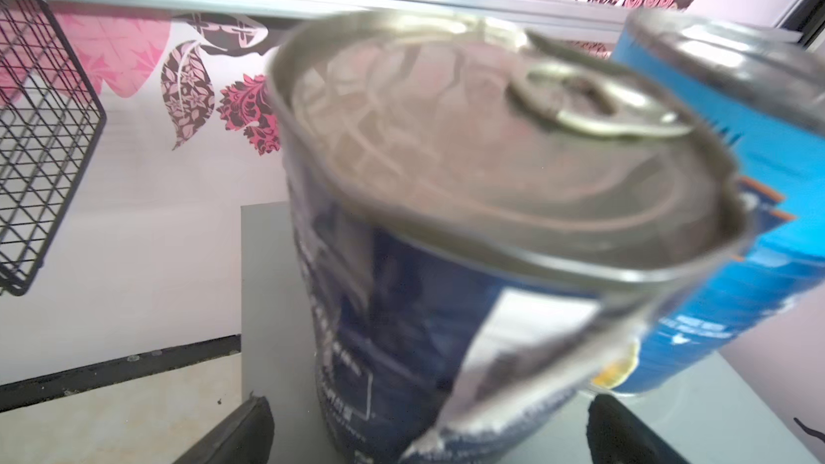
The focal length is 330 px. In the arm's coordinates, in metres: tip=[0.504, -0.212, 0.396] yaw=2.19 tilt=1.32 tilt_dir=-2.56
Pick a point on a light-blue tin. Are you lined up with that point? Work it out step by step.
Light-blue tin: at (769, 213)
Spot straight below the gripper: (409, 453)
Offset right in the image ~ 0.068 m
Offset up in the image ~ 0.020 m
Image right, in the arm's axes = (cos(yaw), sin(yaw)) = (cos(2.19), sin(2.19)) = (-0.580, 0.814)
Image up, in the arm's axes = (-sin(yaw), cos(yaw)) = (-0.814, -0.580)
Move = offset right * image right + offset up * image up = 0.068 * (-0.580, 0.814) + 0.020 * (-0.814, -0.580) = (-0.056, 0.044) m
New position = tip + move = (0.504, -0.212) + (-0.056, 0.044) = (0.448, -0.168) m
Length of the move = sqrt((-0.056)**2 + 0.044**2) = 0.071 m
Lined up (within 0.02 m)? 0.071 >= 0.02, so no
